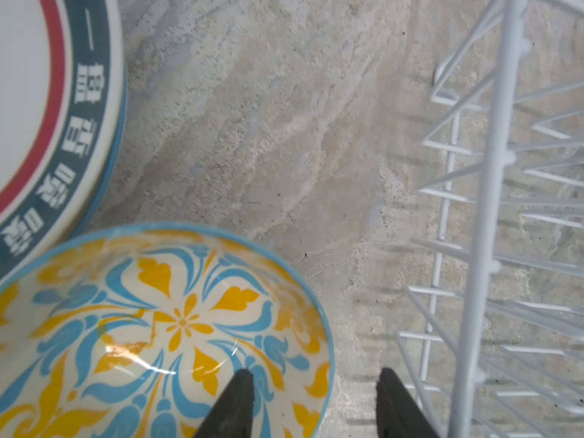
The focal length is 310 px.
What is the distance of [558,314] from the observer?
0.22 meters

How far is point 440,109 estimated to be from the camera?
7.58 inches

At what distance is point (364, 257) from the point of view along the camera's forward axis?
7.40 inches

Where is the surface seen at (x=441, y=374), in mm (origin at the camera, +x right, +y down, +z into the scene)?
(100, 97, 202)

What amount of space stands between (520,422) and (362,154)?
21.7 cm

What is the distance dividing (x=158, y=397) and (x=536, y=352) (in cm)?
25.0

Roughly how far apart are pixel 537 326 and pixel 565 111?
0.15 m

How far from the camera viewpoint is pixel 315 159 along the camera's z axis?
0.18 m

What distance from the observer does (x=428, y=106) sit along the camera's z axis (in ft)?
0.63

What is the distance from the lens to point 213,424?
0.242 feet

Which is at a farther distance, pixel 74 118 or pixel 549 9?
pixel 549 9

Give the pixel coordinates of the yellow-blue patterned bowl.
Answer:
(120,331)

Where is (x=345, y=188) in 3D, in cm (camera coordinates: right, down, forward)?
(3.2, -1.7, 18.3)

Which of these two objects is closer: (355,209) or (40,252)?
(40,252)

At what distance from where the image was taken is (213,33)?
16.5cm

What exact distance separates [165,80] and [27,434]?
148 mm

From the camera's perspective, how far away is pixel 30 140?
12.3cm

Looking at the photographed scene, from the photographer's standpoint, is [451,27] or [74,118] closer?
[74,118]
